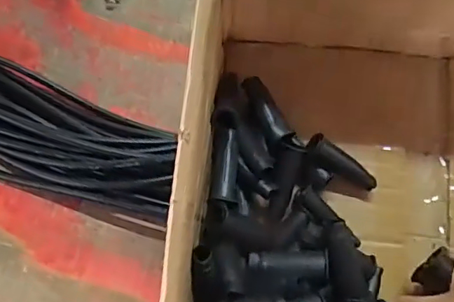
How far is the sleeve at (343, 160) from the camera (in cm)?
42.6
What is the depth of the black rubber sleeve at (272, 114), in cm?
44.3
